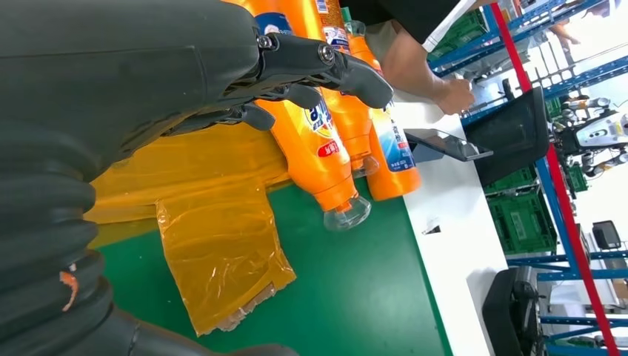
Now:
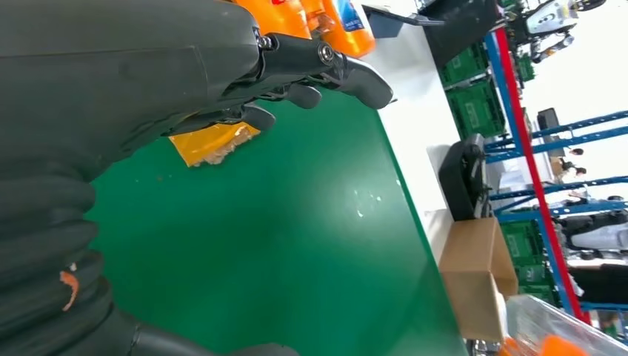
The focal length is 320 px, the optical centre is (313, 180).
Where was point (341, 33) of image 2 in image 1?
[385, 173]
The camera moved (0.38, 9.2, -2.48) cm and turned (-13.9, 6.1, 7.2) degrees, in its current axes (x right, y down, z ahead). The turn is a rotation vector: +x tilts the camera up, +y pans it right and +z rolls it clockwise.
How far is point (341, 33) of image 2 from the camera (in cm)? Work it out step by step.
In image 1: (385, 173)
Lens distortion: small
Without the rotation = (385, 173) rotated by (13.9, -6.1, -7.2) degrees = (345, 87)
Shift in y = 87 − 33 = 54 px
Pixels from centre = 87 − 180 = -93 px
Depth = (focal length × move down − pixels from centre × move ahead) / shift = (320 × 9.2 − (-93) × (-2.48)) / 54 = (2944 − 230.64) / 54 = 2713.36 / 54 = 50.2 cm
